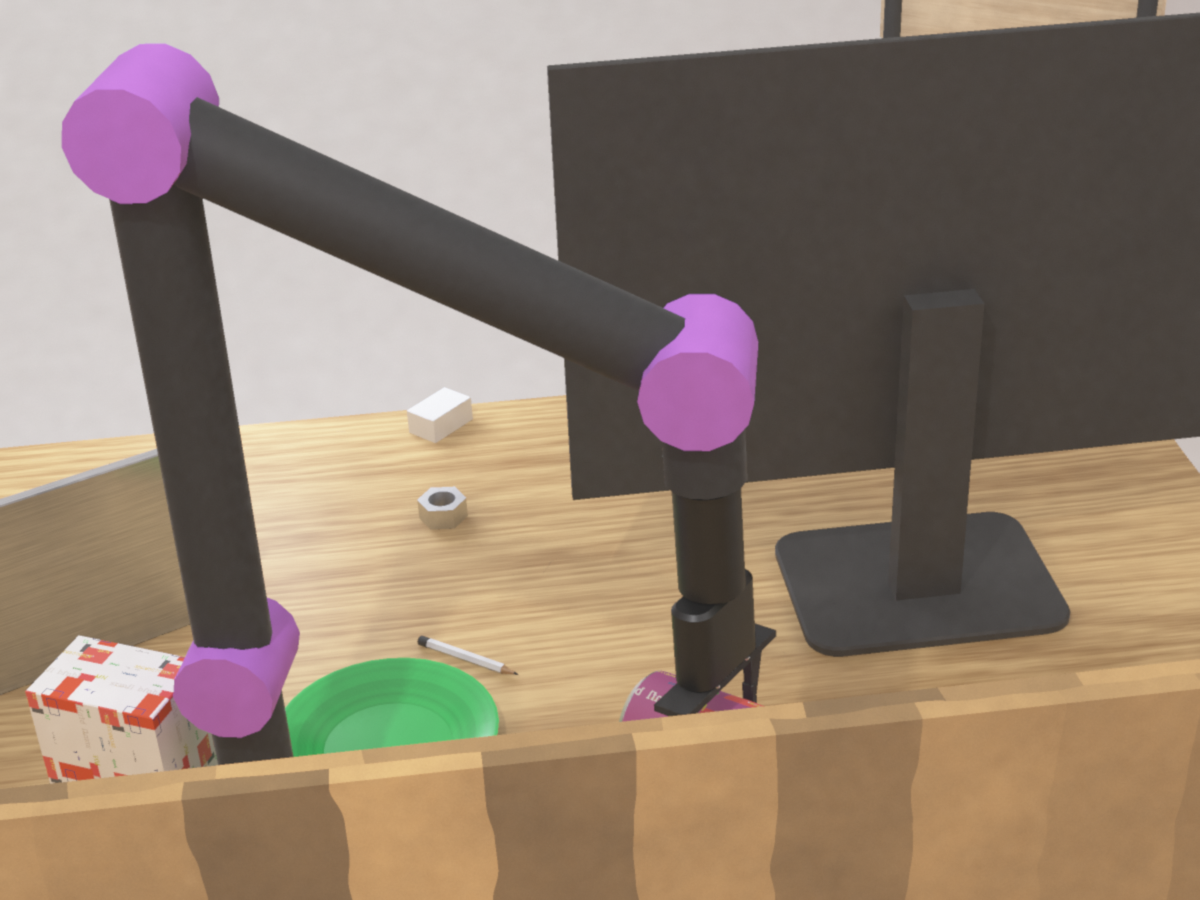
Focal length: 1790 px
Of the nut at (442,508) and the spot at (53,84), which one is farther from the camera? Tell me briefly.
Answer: That would be the spot at (53,84).
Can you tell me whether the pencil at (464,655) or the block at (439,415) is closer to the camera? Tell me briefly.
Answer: The pencil is closer to the camera.
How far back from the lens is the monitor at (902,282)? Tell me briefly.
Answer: About 4.4 ft from the camera.
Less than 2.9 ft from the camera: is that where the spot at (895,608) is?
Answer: No
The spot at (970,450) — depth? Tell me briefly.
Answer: The camera is 4.6 ft from the spot at (970,450).
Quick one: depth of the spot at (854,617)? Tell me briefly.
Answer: 4.8 ft, roughly.
